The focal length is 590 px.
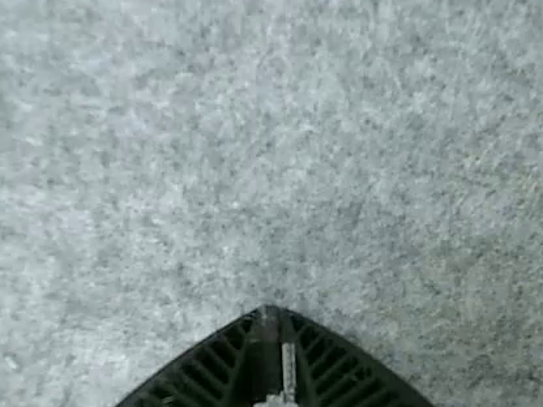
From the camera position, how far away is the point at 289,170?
115 millimetres

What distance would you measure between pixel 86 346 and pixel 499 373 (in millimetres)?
87

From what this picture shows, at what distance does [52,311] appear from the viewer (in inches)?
4.73

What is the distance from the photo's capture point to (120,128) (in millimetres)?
113

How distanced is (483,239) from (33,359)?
0.311 ft

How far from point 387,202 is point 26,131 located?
69mm

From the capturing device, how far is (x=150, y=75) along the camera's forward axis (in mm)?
111

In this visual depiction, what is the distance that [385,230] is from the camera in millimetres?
118

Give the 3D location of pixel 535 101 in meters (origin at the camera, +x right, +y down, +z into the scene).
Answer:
(0.051, -0.020, 0.114)

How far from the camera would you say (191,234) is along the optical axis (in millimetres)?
118

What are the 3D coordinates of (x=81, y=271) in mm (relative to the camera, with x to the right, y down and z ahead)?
(-37, 14, 119)

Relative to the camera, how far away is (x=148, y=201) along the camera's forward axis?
0.381ft

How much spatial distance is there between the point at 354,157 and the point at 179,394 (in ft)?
0.177

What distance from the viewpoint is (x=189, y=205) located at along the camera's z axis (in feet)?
0.382

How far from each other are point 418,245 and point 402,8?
0.046 m

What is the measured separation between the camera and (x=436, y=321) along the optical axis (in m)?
0.123

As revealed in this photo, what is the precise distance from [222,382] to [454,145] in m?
0.063

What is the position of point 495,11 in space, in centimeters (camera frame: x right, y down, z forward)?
(4.1, -3.6, 11.0)
